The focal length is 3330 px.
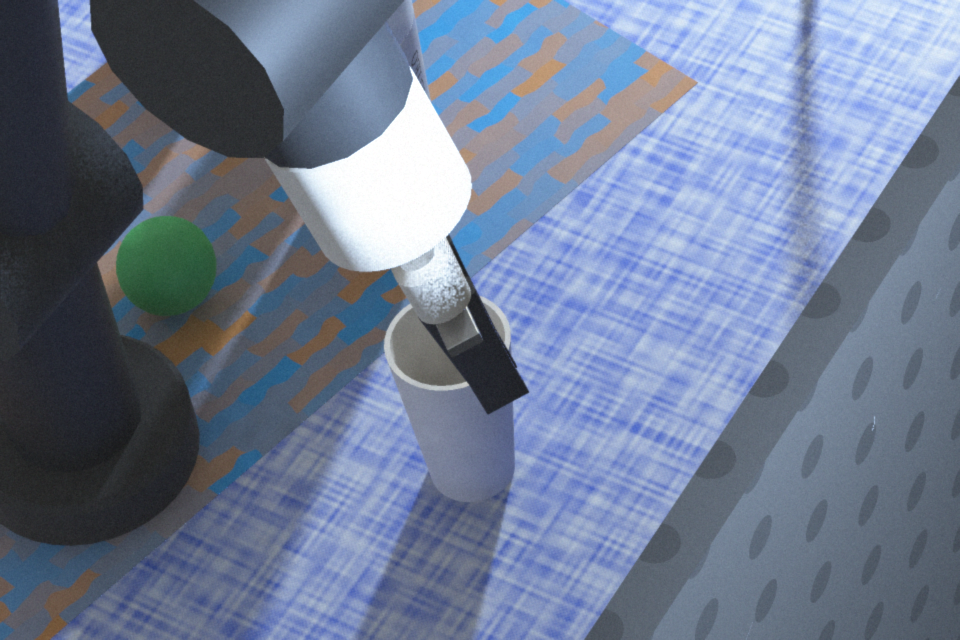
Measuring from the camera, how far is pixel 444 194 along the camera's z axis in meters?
1.405

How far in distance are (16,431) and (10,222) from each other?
0.186 metres

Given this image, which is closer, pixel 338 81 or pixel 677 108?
pixel 338 81

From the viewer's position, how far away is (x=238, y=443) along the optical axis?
6.005ft

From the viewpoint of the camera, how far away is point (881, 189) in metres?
1.892

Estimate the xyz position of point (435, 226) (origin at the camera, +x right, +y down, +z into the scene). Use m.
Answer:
(-0.019, -0.040, 1.406)

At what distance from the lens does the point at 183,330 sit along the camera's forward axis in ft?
6.189

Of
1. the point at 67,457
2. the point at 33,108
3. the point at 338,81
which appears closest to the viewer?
the point at 338,81

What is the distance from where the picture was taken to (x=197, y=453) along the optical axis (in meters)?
1.823

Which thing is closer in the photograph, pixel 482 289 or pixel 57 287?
pixel 57 287

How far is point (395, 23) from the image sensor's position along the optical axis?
178.6 cm

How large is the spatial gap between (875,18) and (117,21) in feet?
2.481

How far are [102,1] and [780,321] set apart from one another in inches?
24.44

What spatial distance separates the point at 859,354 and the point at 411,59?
62.5cm

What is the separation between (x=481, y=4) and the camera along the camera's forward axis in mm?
2023

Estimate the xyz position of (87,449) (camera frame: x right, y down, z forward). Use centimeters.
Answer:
(-20.9, 6.9, 177.6)

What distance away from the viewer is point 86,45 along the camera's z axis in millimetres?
2041
